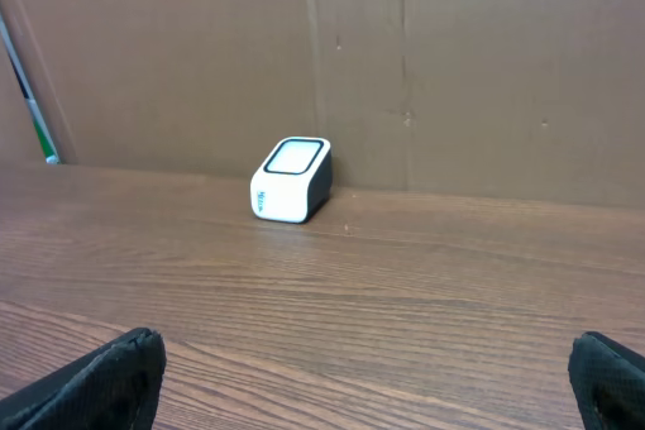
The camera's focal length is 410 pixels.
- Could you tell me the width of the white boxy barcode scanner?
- Roughly 11.5 centimetres
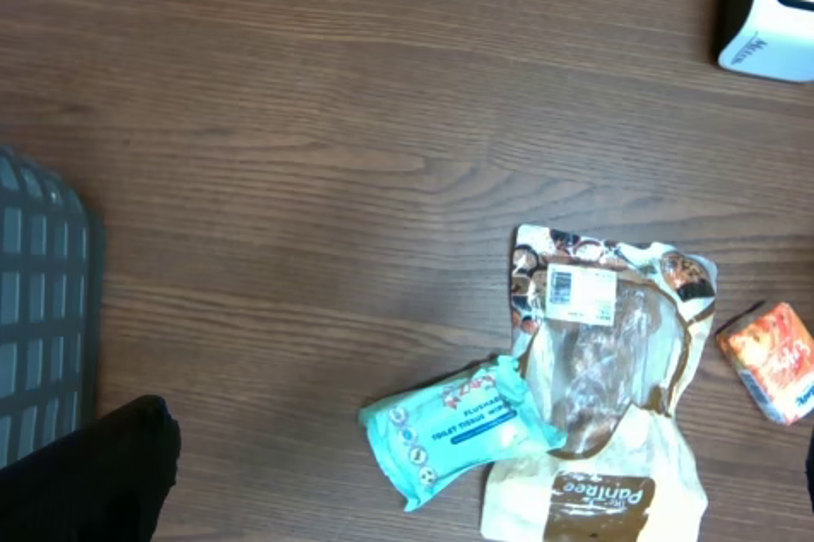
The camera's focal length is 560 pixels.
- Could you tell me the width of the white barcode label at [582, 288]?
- Roughly 4.9 centimetres
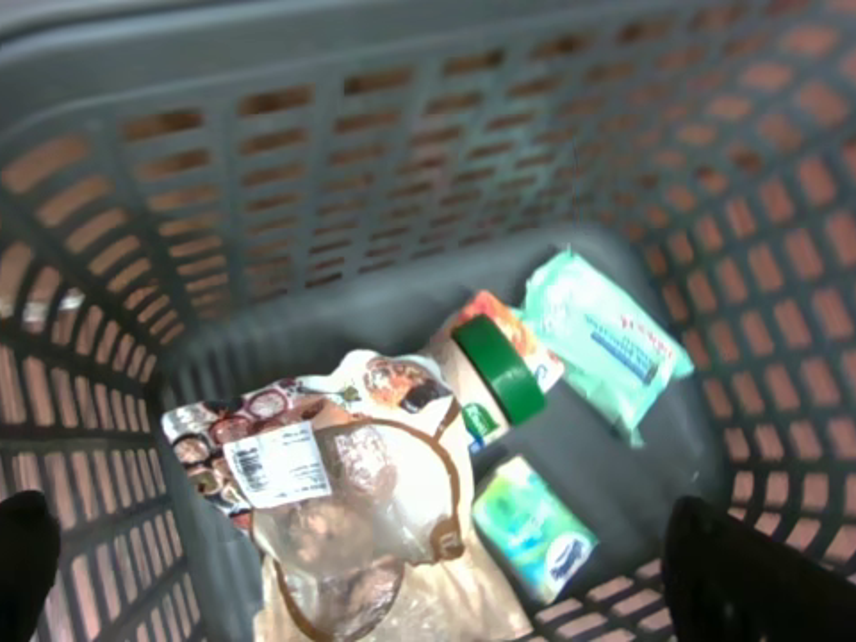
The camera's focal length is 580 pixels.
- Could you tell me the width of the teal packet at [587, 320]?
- Roughly 7.0 centimetres
